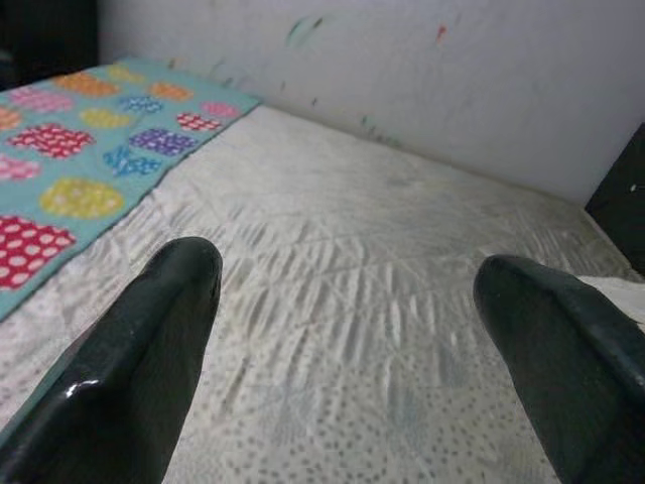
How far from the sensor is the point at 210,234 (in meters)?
0.75

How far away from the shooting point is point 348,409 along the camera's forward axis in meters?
0.52

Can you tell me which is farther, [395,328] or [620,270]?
[620,270]

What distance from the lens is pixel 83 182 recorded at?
2.548 ft

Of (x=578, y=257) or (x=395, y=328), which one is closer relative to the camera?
(x=395, y=328)

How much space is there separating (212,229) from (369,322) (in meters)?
0.34

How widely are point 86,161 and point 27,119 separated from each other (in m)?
0.21

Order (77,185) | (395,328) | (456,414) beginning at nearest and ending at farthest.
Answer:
(456,414) → (395,328) → (77,185)

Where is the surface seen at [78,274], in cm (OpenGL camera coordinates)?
(-36.0, -5.0, -59.5)

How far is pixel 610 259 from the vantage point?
1.16 meters

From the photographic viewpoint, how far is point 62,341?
0.50 m

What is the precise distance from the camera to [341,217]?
92.8 cm

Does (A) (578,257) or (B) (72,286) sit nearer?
(B) (72,286)

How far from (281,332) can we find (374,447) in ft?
0.66

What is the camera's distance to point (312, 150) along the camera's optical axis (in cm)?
122.0

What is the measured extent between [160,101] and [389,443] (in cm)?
110.9

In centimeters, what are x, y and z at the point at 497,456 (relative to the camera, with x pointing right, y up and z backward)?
(22.1, -27.8, -52.5)

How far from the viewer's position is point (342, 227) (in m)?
0.90

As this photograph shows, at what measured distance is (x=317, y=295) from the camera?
68.6cm

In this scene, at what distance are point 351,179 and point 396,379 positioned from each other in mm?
648

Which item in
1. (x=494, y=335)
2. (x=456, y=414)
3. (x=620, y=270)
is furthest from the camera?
(x=620, y=270)

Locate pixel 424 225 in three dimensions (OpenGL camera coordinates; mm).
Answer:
(245, 37, -1012)

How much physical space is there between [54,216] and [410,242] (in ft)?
2.25
